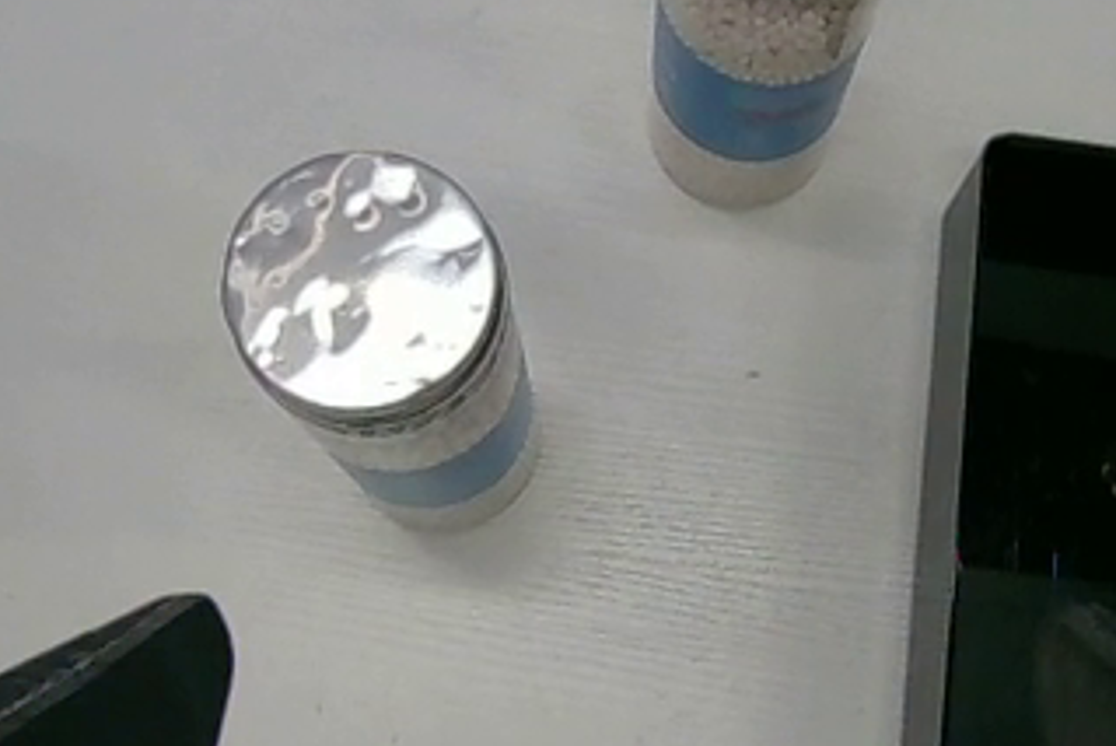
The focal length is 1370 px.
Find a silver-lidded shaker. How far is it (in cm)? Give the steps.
Position in the image: (365, 281)
Edges: (308, 424), (496, 236)
Apparent span = √((496 - 308)² + (424 - 236)²) = 266 px
Actual span ≈ 5.4 cm
Distance = focal length × actual span / apparent span = 1370 × 5.4 / 266 = 27.8 cm
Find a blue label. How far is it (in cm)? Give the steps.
Position in the image: (739, 117)
Edges: (655, 73), (835, 118)
Apparent span = √((835 - 655)² + (118 - 73)²) = 186 px
Actual span ≈ 5.3 cm
Distance = focal length × actual span / apparent span = 1370 × 5.3 / 186 = 39.0 cm
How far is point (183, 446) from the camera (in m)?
0.419
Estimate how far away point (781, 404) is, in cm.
43.1
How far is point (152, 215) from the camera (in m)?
0.434
